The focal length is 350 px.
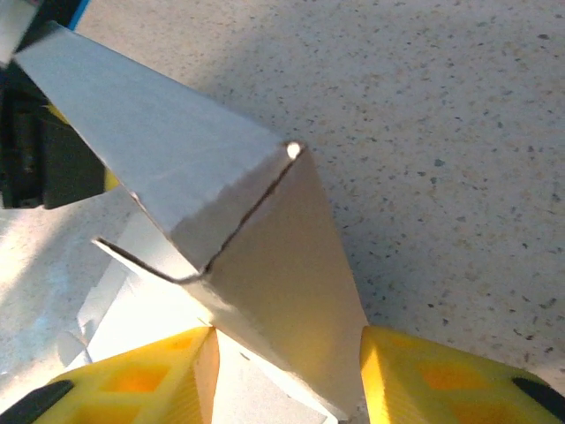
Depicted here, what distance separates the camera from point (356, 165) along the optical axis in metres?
0.190

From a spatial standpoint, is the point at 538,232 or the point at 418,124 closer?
the point at 538,232

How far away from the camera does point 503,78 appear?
15.8 cm

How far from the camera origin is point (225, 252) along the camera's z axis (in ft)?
0.183

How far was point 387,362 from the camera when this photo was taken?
0.070m

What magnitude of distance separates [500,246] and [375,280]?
0.055m

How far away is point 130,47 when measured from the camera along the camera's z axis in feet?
1.303

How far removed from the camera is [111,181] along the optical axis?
0.730ft

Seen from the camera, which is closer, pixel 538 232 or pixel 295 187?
pixel 295 187

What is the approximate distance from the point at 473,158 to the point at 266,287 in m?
0.134

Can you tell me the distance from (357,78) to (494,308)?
0.143 m

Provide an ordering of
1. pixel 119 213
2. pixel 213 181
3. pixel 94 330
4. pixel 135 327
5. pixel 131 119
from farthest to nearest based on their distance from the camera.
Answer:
pixel 119 213 > pixel 94 330 > pixel 135 327 > pixel 131 119 > pixel 213 181

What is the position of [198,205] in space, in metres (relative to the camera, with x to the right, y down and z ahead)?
(-0.015, -0.002, 0.059)

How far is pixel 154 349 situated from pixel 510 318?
0.131 meters

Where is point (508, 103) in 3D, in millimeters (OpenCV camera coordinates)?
(101, -50, 154)

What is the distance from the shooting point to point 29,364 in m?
0.336

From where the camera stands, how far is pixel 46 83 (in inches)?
4.67
